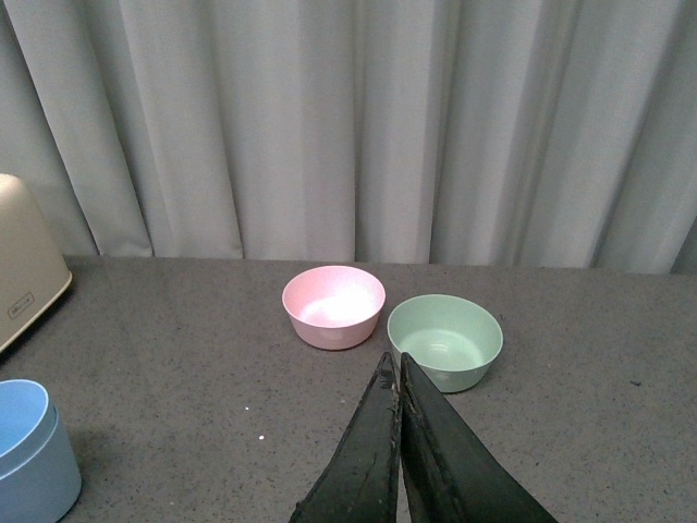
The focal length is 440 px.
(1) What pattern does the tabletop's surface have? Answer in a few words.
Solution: Fine speckles on grey.
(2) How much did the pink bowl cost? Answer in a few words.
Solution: Can't tell from the photo.
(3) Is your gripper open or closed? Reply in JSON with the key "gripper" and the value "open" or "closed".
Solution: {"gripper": "closed"}
(4) What distance is the curtain at pixel (328, 121) from the camera at, in m?
Solution: approximately 0.539m
